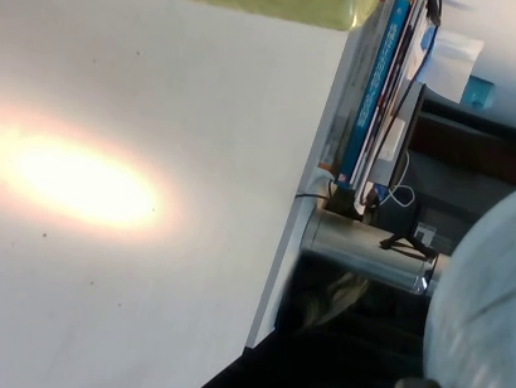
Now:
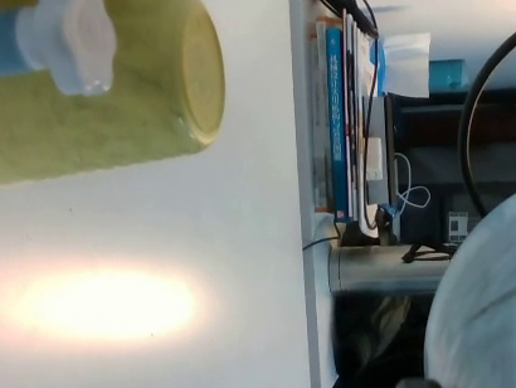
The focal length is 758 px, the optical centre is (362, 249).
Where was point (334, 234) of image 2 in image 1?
[324, 195]
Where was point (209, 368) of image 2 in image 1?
[183, 268]
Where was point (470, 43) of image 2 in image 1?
[508, 71]
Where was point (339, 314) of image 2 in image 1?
[299, 271]
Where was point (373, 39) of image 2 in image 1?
[433, 25]
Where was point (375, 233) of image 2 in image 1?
[362, 210]
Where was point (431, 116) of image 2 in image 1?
[440, 128]
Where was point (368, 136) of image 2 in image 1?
[396, 115]
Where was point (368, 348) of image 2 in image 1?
[314, 313]
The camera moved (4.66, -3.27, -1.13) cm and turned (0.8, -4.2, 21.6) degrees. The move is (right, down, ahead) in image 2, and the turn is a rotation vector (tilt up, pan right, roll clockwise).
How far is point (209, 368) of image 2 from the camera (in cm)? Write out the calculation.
Match in image 1: (183, 268)
Lens distortion: small
Corrected for the turn = (183, 268) rotated by (-0.8, 4.2, -21.6) degrees = (260, 332)
Shift in x = 260 - 209 = 51 px
Pixels from centre = 260 - 362 = -102 px
Depth = (focal length * move right - pixels from centre * move ahead) / shift = (758 * 4.66 - (-102) * (-1.13)) / 51 = (3532.28 - 115.26) / 51 = 3417.02 / 51 = 67.0 cm
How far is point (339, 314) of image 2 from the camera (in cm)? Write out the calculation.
Match in image 1: (299, 271)
Lens distortion: small
Corrected for the turn = (299, 271) rotated by (-0.8, 4.2, -21.6) degrees = (368, 293)
Shift in x = 368 - 339 = 29 px
Pixels from centre = 368 - 362 = 6 px
Depth = (focal length * move right - pixels from centre * move ahead) / shift = (758 * 4.66 - 6 * (-1.13)) / 29 = (3532.28 - (-6.78)) / 29 = 3539.06 / 29 = 122.0 cm
